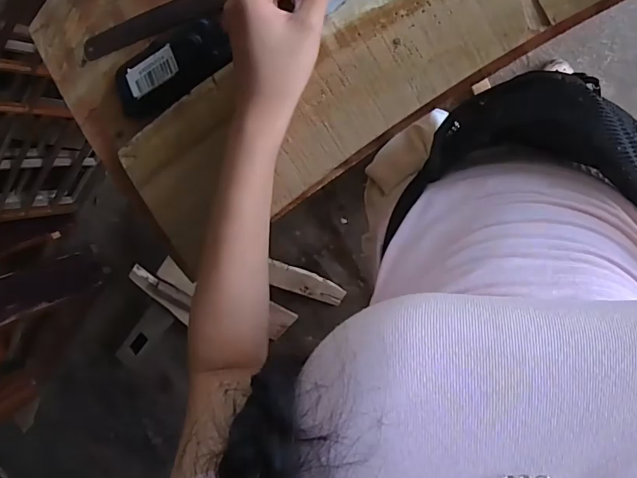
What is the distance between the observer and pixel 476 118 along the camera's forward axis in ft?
1.123

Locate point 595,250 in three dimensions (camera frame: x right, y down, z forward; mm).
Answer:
(170, 7, 257)

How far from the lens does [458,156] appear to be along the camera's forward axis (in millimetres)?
358

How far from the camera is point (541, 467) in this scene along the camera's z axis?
0.449ft

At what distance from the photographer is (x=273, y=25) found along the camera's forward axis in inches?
10.62

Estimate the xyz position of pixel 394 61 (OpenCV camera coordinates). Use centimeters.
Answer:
(4.7, -12.3, 31.0)

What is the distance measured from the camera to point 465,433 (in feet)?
0.502

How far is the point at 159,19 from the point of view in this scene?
0.353 metres

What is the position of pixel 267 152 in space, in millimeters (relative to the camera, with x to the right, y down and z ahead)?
(-35, -55, 306)

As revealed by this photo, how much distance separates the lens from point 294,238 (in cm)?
135.3

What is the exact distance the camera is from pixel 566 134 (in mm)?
328

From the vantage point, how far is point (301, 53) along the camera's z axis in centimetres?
28.0

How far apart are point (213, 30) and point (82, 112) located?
165mm

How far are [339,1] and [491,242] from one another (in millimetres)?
200
